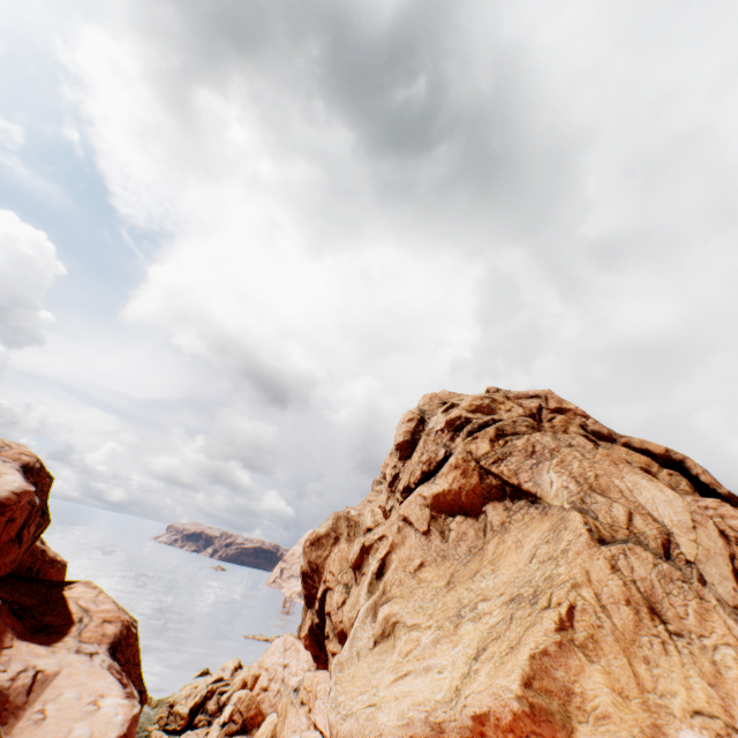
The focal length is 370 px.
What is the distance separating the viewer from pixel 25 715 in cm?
1677

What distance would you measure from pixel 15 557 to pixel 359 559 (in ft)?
79.9

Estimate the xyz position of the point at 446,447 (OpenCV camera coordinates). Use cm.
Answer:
(543, 551, 2575)

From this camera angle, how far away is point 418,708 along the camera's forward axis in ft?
44.2

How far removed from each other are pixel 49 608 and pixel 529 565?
1137 inches

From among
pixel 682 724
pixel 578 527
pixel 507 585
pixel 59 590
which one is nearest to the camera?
pixel 682 724

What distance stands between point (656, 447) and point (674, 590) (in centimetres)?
1616

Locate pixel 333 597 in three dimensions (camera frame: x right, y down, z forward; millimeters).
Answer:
(-2153, 14015, 22594)

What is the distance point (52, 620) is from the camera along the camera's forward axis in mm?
22266

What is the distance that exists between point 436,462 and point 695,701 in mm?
15052

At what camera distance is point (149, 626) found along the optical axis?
75.0m

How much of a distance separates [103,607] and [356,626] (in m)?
19.4

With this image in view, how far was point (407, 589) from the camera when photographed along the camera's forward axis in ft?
62.1

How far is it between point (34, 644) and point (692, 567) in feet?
113

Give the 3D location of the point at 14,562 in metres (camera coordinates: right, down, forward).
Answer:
(-24.74, 13.48, 25.75)

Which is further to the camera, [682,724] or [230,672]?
[230,672]

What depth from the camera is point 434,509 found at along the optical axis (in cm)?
2267

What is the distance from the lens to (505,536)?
66.5 feet

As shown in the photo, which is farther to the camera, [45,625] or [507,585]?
[45,625]

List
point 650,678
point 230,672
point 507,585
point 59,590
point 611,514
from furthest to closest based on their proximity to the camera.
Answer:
point 230,672 → point 59,590 → point 611,514 → point 507,585 → point 650,678

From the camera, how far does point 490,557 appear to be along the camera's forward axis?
1941 cm

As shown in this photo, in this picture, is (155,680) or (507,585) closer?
(507,585)

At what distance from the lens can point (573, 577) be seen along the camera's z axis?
16.2 metres
